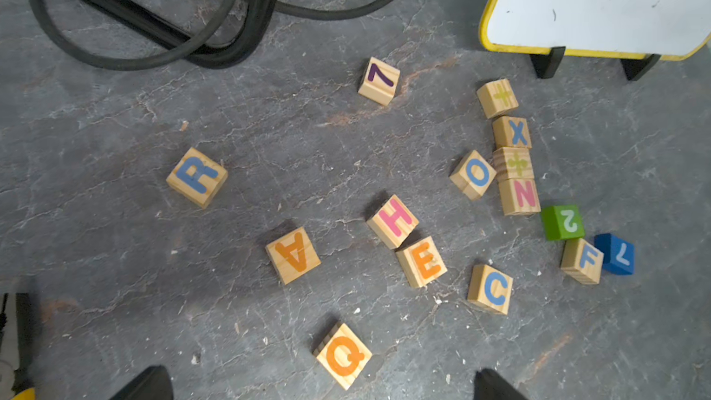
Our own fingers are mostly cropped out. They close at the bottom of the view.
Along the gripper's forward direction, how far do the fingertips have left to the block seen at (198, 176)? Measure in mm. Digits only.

142

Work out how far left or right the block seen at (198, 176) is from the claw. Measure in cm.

left by 8.3

